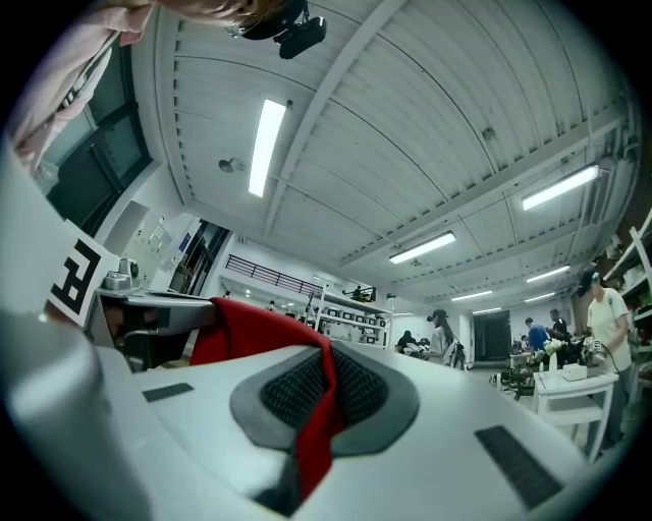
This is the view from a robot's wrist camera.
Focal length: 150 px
Q: Depth to pixel (401, 215), please. Reply in plain English.
A: The distance between the camera and pixel (401, 215) comes out to 2.20 m.
Q: Depth to pixel (284, 200), please. Reply in plain English.
A: The distance between the camera and pixel (284, 200) comes out to 2.42 m.
Q: Depth to pixel (384, 283), please. Reply in plain English.
A: The distance between the camera and pixel (384, 283) comes out to 4.40 m.
